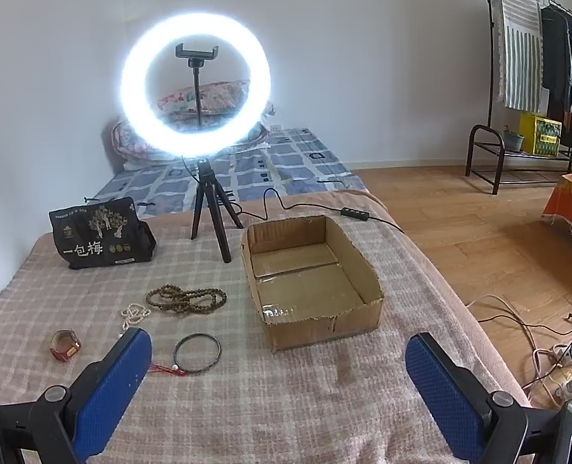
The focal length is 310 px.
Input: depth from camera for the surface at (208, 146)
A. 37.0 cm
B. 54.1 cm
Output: B.
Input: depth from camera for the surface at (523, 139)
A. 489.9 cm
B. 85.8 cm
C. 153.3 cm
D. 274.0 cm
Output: C.
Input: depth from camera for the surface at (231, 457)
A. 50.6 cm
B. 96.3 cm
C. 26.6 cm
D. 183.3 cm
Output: C.
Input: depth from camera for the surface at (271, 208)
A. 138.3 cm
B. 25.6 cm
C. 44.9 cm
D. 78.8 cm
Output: D.
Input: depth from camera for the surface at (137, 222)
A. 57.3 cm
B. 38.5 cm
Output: A.
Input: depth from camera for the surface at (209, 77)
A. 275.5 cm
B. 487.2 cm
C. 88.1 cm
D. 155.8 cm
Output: D.
